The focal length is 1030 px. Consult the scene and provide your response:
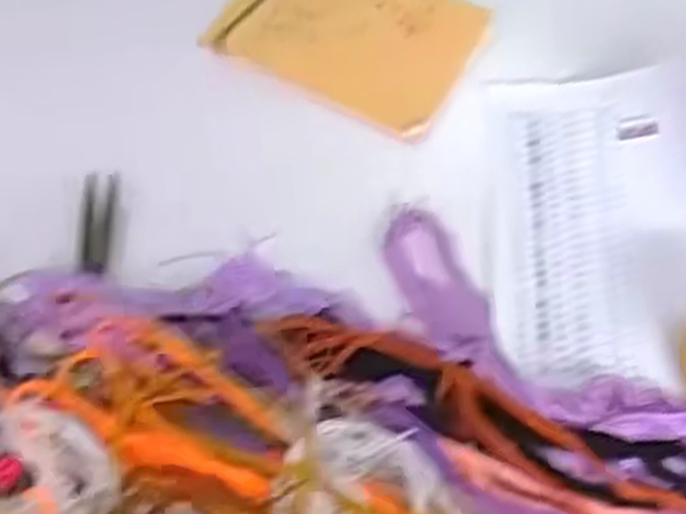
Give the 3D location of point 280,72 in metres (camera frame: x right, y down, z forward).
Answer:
(-0.053, -0.156, 0.874)

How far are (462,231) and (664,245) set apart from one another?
15.4 cm

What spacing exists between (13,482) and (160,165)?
29.7cm

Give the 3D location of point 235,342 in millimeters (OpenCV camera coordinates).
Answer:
(-72, 57, 682)

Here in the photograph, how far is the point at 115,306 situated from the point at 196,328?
0.239 feet

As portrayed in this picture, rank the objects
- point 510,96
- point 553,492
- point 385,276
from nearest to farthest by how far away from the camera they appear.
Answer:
point 553,492 → point 385,276 → point 510,96

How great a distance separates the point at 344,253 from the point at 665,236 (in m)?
0.25

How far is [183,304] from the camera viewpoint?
2.440 feet

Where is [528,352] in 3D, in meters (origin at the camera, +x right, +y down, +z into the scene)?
(0.135, 0.069, 0.746)

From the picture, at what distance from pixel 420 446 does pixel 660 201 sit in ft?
1.01

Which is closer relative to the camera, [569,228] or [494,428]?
[494,428]

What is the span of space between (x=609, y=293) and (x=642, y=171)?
0.370ft

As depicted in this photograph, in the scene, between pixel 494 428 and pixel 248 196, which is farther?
pixel 248 196

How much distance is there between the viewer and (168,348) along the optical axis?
686 millimetres

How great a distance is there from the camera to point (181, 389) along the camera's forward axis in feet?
2.18

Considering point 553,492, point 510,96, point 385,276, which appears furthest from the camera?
point 510,96

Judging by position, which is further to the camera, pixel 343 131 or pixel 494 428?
pixel 343 131

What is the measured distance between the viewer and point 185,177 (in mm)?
825

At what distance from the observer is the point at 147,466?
0.63 meters

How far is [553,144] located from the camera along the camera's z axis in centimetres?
83.9

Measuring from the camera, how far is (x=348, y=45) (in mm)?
886

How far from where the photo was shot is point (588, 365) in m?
0.74

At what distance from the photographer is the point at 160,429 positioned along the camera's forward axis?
0.65m
